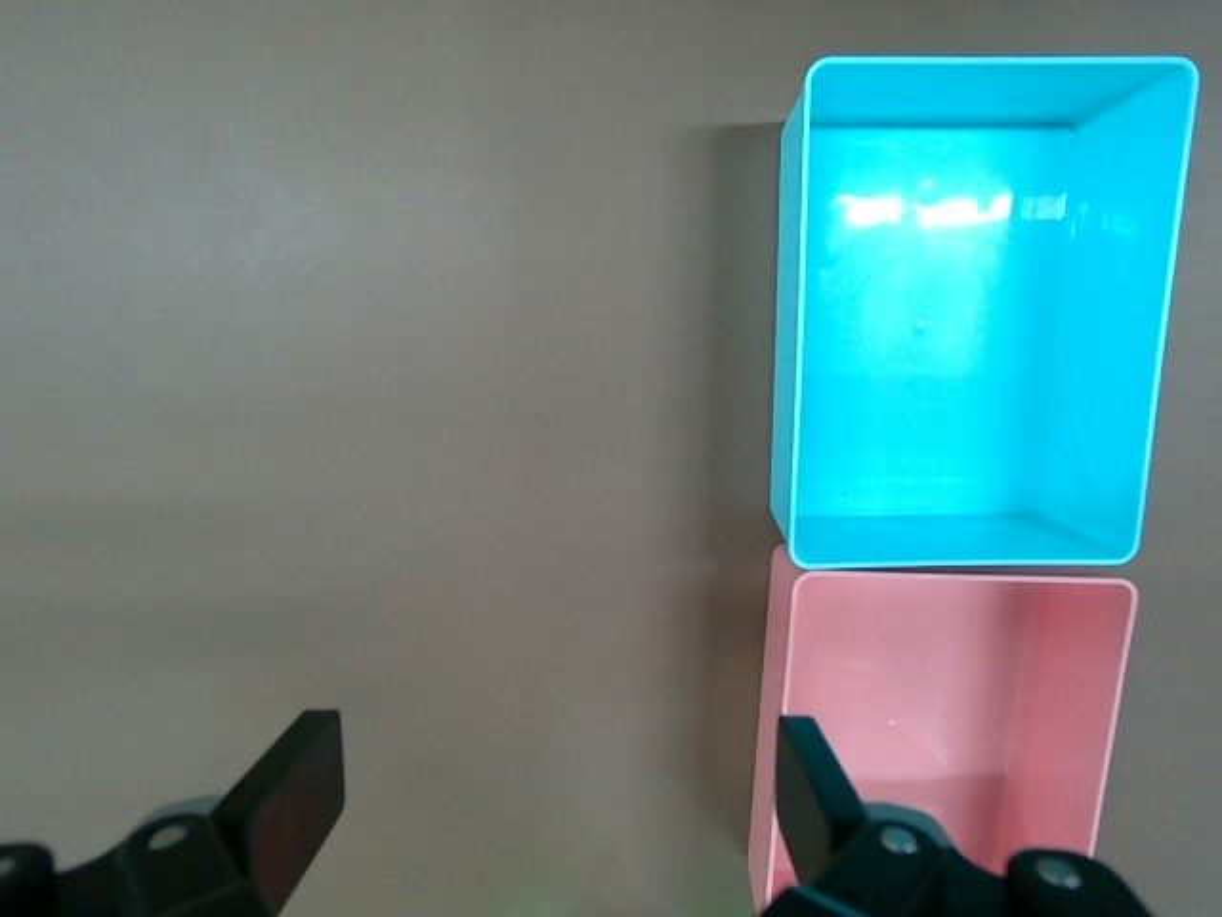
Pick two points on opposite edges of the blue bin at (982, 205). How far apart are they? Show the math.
Physical span: about 32.0 cm
Edge pixels: (976, 563), (990, 59)
Apparent span = sqrt((990 - 976)^2 + (563 - 59)^2) = 504 px
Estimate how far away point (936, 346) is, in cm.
56.5
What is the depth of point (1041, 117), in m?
0.52
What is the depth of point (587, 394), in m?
0.57
